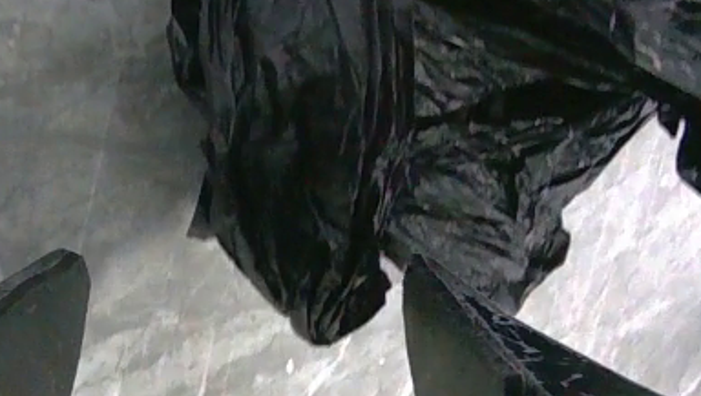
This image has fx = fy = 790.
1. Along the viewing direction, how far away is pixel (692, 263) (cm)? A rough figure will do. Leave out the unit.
36
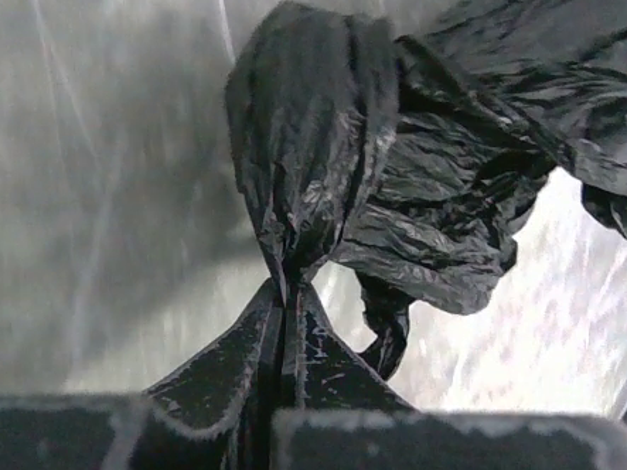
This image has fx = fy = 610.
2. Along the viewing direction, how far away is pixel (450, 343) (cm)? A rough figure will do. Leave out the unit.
27
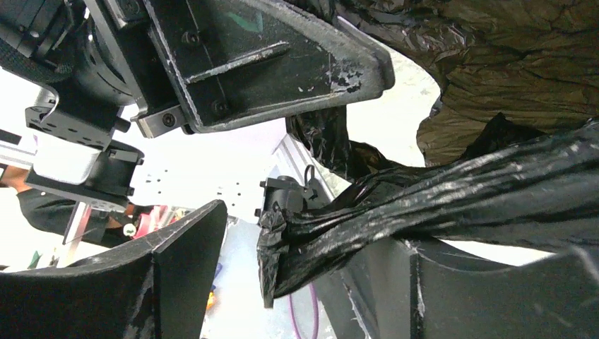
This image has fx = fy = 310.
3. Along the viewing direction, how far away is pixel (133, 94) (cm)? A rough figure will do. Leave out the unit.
14
